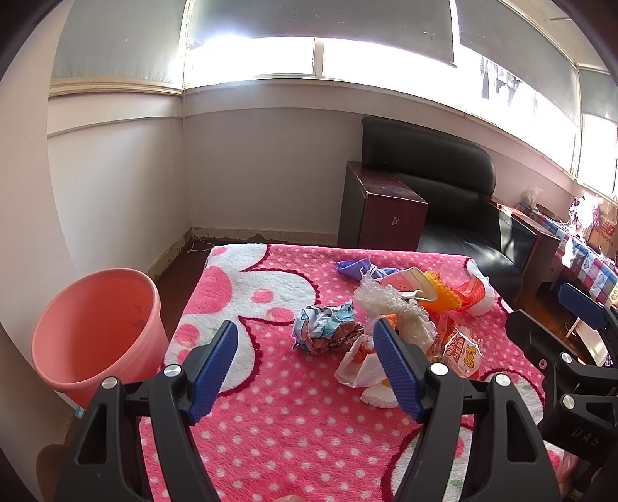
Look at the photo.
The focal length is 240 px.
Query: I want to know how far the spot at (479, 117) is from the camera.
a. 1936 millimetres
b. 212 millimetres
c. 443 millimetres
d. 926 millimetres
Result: d.
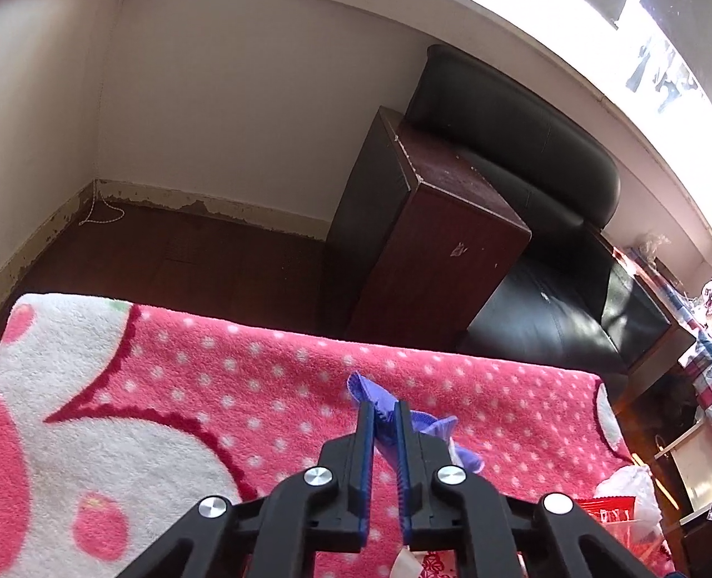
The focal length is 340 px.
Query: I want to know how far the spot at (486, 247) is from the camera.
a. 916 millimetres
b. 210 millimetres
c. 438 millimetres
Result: c.
